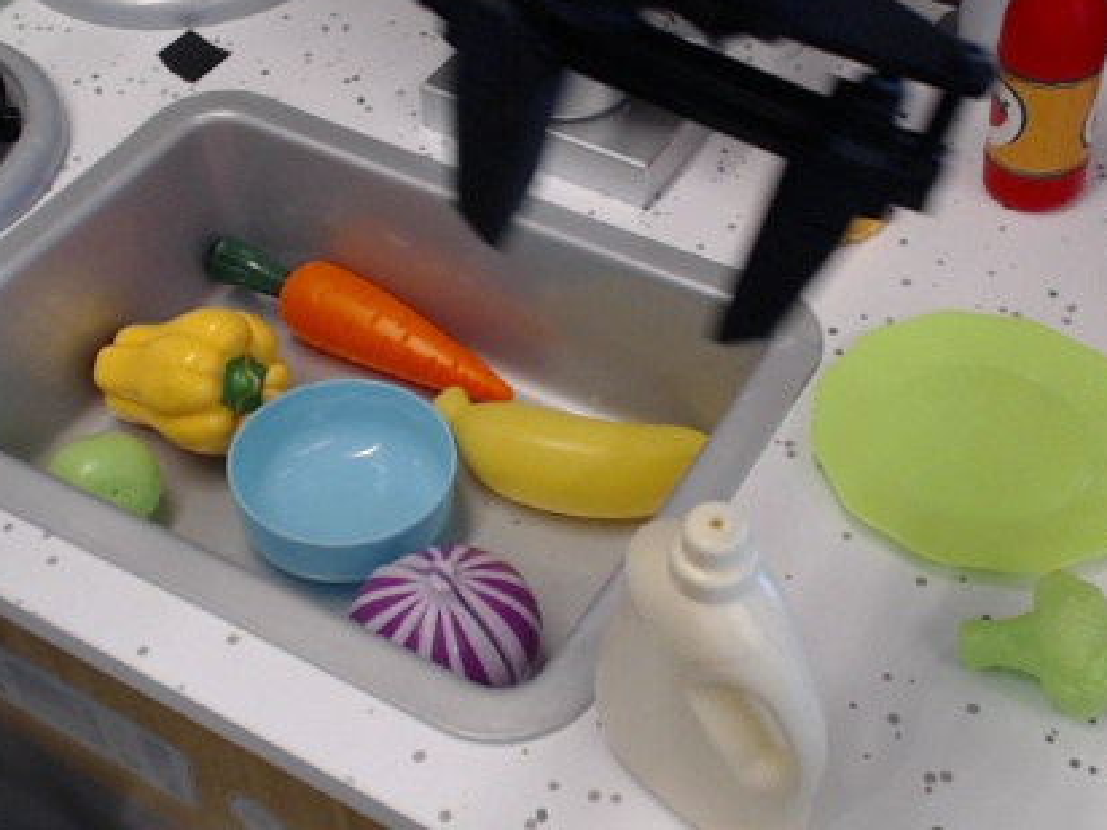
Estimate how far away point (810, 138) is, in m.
0.27
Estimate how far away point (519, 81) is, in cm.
28.3
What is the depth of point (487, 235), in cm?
30.5
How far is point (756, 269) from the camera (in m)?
0.29
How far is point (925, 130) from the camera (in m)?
0.28
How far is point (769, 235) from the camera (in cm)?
28.7
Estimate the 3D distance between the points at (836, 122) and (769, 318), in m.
0.04
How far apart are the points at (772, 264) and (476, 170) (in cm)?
5.6
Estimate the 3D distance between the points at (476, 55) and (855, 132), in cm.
6.6
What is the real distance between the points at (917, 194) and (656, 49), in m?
0.05
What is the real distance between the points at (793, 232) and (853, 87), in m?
0.03
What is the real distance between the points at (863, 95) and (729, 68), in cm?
2.5
